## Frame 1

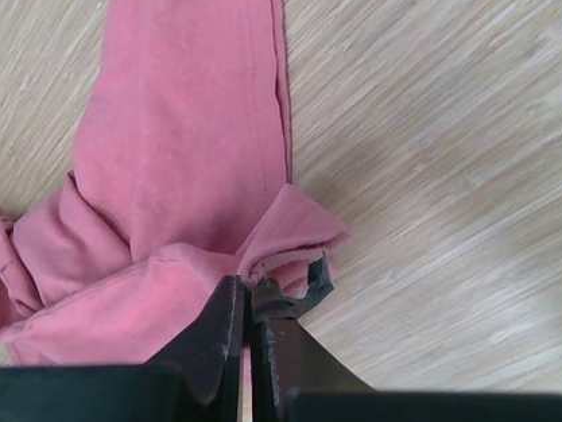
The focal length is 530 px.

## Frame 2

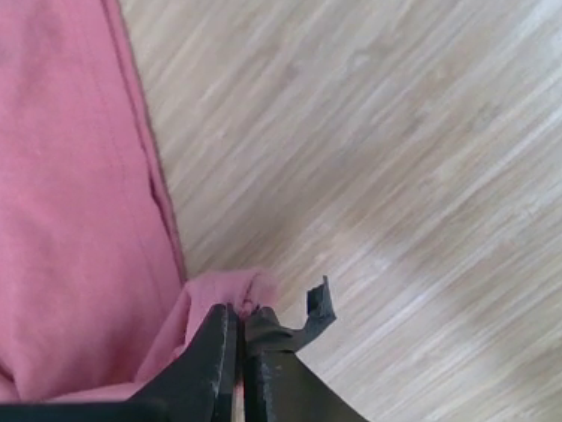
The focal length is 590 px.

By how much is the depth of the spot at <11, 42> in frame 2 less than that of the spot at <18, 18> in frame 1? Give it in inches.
4.0 inches
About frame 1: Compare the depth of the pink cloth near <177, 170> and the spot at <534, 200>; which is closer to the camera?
The spot at <534, 200>
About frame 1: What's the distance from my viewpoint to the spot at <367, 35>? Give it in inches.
About 10.2 inches
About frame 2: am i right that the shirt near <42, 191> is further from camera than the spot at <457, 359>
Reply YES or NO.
YES
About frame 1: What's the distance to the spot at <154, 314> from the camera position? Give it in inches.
About 12.6 inches
